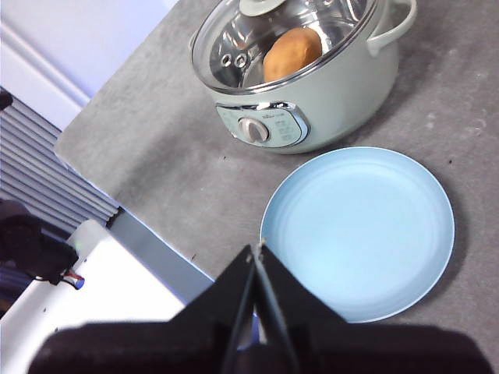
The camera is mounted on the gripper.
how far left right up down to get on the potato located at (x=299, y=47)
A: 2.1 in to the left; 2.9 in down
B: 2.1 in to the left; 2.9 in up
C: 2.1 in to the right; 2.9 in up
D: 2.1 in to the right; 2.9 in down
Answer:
C
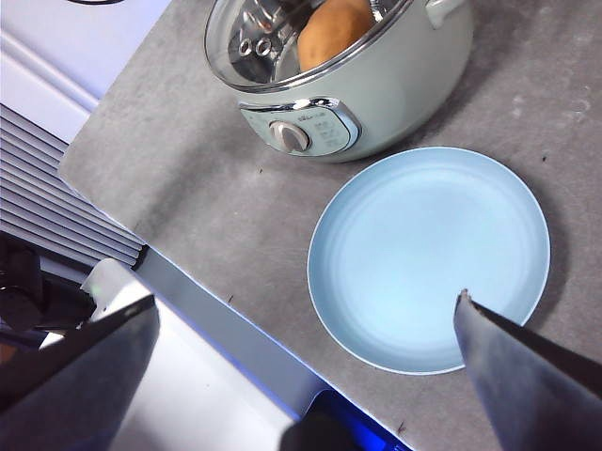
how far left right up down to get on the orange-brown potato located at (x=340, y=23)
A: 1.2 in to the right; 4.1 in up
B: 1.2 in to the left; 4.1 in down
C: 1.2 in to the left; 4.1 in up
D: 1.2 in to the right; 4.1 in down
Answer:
A
